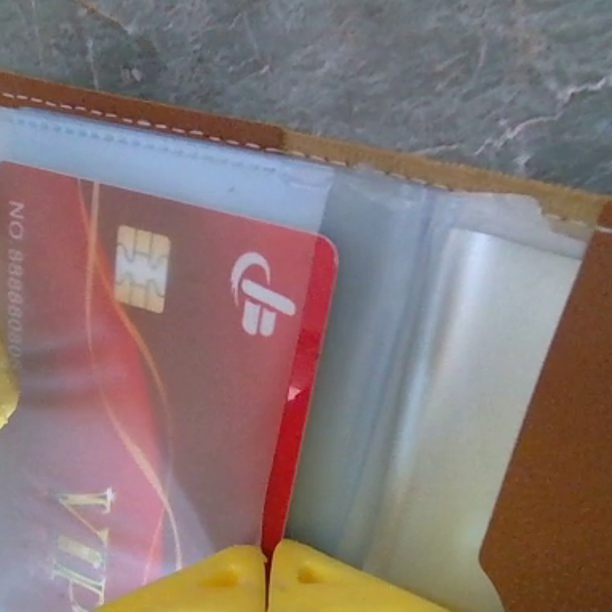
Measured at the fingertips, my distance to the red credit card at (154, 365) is 0.037 m.
